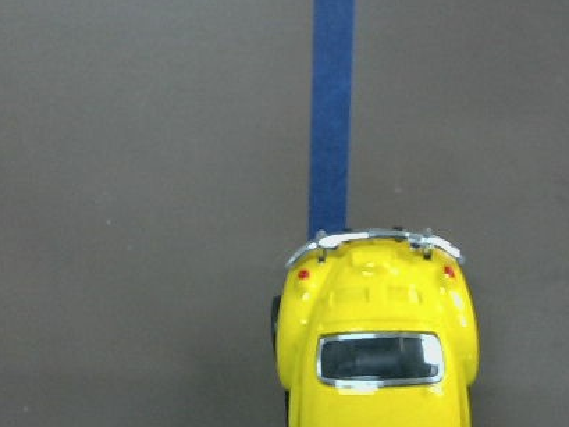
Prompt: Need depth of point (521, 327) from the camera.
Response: ~6.7 inches

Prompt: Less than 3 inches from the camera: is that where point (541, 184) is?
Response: nope

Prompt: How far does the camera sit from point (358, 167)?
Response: ~6.6 inches

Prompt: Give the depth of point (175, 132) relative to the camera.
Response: ~6.7 inches

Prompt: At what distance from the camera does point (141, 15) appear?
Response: ~6.6 inches

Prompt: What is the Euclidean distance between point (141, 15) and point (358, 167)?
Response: ~2.6 inches

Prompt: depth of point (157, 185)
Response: ~6.8 inches

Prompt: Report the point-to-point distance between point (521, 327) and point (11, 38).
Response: ~6.0 inches

